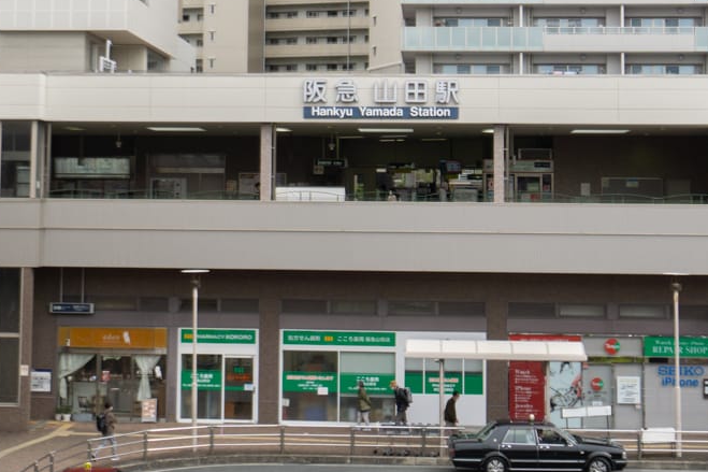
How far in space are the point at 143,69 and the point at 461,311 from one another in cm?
1509

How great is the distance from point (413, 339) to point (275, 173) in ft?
22.3

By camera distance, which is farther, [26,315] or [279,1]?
[279,1]

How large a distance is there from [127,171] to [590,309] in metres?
15.5

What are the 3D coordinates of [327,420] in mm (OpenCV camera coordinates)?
(-785, 5418, 29611)

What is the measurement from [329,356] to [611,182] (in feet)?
34.9

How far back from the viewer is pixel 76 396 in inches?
1195

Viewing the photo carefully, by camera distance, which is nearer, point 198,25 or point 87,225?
point 87,225

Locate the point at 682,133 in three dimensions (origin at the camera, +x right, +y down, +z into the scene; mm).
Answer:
(10325, -3205, 31278)

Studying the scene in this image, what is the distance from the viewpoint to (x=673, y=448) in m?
25.0

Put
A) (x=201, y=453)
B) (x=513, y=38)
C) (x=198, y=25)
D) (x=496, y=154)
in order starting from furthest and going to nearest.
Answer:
(x=198, y=25) > (x=513, y=38) > (x=496, y=154) > (x=201, y=453)

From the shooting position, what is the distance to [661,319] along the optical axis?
28.9 meters

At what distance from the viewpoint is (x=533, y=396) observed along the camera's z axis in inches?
1145

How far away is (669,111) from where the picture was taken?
2844cm

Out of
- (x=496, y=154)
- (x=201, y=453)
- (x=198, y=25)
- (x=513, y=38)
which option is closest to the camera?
(x=201, y=453)

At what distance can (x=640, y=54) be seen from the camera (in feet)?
179

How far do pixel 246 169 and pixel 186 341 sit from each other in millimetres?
6323

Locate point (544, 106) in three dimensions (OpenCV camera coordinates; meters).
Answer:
(5.46, -3.70, 28.67)

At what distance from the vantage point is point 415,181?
33402mm

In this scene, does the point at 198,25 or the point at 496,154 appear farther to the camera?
the point at 198,25

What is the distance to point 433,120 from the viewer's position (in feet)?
94.7

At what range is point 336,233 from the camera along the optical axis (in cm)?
2882

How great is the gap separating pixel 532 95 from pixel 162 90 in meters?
10.7
